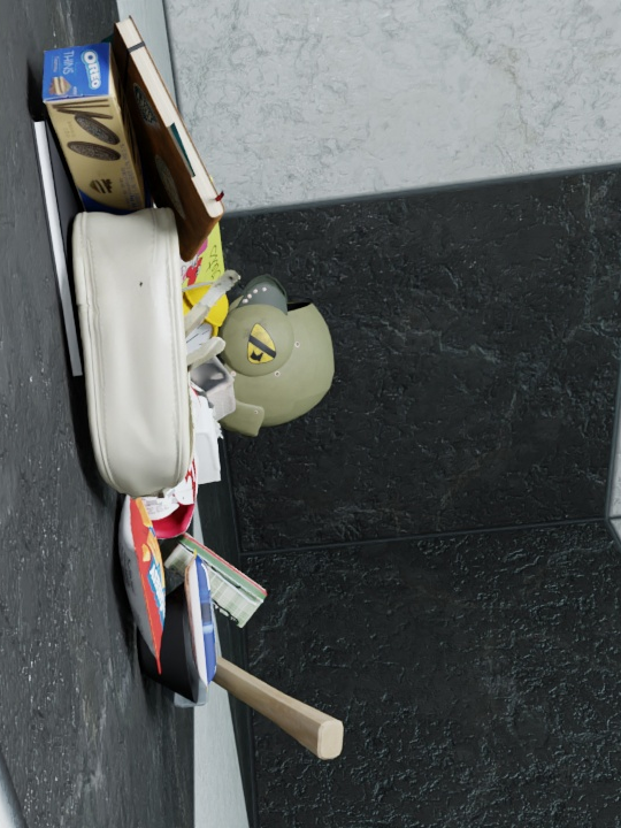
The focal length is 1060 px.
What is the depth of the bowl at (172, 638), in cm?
108.8
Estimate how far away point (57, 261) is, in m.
0.897
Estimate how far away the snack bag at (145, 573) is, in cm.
101.6
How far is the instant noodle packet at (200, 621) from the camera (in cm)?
106.1
